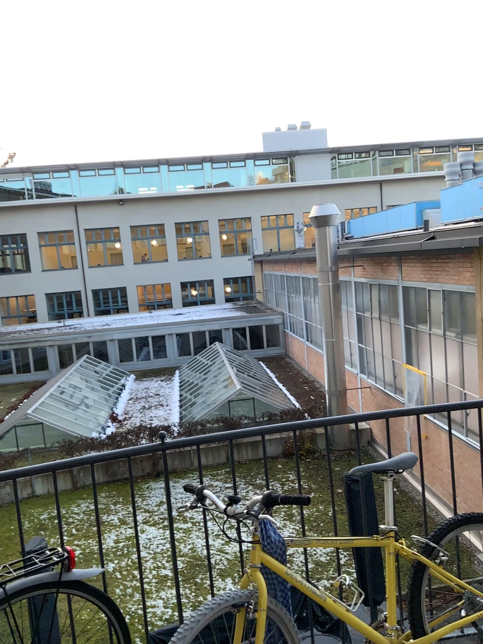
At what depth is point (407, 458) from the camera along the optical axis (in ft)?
6.74

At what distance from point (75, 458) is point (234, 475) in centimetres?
64

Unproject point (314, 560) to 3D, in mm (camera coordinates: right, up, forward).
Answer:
(290, -962, 2098)

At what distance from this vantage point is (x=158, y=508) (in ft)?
6.44

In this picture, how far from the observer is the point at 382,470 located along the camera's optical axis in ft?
6.63

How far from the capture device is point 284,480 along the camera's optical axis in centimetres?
226

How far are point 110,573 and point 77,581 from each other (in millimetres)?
125

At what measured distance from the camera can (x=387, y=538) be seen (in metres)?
1.98

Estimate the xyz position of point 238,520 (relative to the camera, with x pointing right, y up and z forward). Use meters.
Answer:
(0.00, -0.70, 1.84)

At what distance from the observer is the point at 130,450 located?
1.91m

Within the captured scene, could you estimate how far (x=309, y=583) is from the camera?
2.02m

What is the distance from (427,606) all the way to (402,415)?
0.68 metres

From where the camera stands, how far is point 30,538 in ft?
6.13

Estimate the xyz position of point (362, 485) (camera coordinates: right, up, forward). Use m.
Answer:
(0.46, -0.64, 2.01)

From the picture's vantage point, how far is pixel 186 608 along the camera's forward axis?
1.92 metres
